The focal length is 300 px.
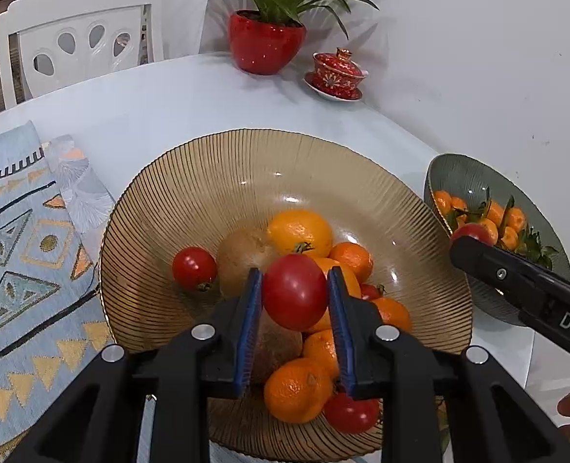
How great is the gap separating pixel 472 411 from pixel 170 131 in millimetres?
392

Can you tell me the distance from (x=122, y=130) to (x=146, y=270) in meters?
0.229

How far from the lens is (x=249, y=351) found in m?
0.081

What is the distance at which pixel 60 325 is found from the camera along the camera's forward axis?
164 mm

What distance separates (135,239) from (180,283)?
1.76 inches

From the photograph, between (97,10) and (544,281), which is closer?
(544,281)

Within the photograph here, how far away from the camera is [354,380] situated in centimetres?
6.9

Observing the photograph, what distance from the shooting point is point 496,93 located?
15.41 inches

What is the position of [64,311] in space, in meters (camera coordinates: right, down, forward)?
(-0.160, 0.063, 0.171)

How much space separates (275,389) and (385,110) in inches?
22.22

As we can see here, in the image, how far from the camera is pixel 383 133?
19.66 inches

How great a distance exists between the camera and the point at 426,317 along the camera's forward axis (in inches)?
8.79

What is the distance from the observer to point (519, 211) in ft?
1.151

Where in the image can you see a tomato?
[472,233]

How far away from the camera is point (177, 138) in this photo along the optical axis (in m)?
0.344

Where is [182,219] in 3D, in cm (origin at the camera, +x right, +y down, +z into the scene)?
(-8.5, -0.9, 23.7)

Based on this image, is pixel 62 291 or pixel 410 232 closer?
pixel 62 291

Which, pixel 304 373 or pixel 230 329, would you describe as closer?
pixel 230 329
